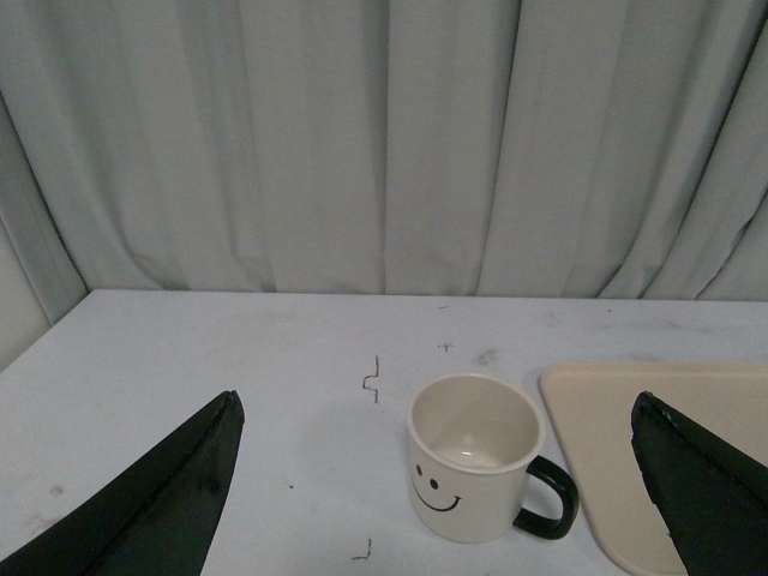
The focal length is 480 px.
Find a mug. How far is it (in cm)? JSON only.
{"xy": [475, 429], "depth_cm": 39.7}
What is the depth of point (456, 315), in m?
0.593
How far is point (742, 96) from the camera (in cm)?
46.3
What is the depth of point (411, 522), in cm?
35.8
